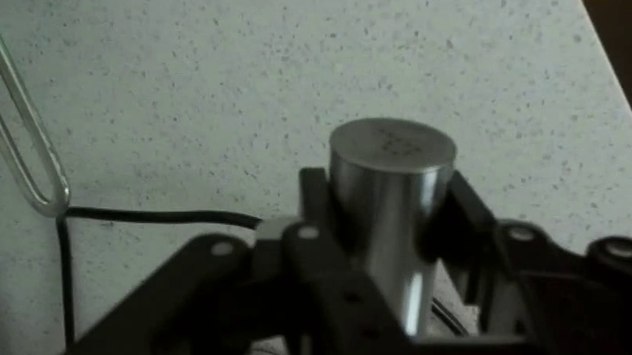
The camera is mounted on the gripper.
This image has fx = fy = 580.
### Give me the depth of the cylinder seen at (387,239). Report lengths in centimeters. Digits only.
15.1

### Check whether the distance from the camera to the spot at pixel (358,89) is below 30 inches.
Yep.

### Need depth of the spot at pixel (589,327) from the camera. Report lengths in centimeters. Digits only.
9.5

